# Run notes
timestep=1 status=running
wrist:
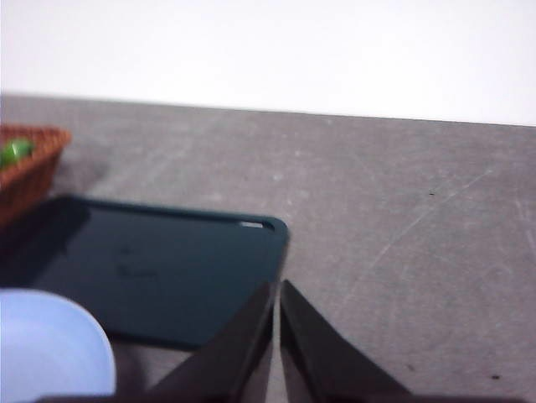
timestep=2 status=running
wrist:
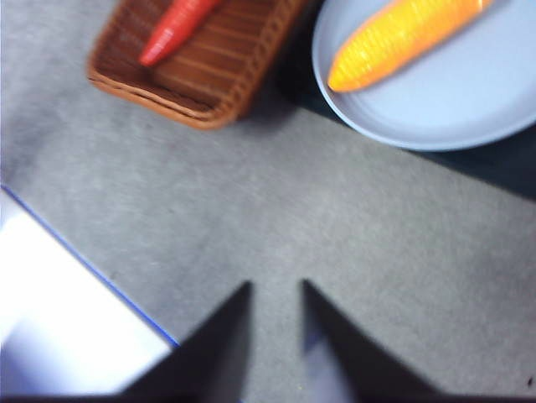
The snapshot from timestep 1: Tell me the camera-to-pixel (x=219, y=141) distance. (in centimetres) 58.8cm
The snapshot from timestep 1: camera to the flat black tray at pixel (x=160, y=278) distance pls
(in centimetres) 31.3cm
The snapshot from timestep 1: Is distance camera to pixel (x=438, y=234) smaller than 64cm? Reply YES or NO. YES
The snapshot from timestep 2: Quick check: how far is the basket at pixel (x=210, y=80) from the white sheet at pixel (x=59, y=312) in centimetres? 27.8cm
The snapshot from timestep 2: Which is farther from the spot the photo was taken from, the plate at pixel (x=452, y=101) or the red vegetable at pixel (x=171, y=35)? the red vegetable
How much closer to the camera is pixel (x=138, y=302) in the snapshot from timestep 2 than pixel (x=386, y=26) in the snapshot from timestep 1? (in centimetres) 27.4cm
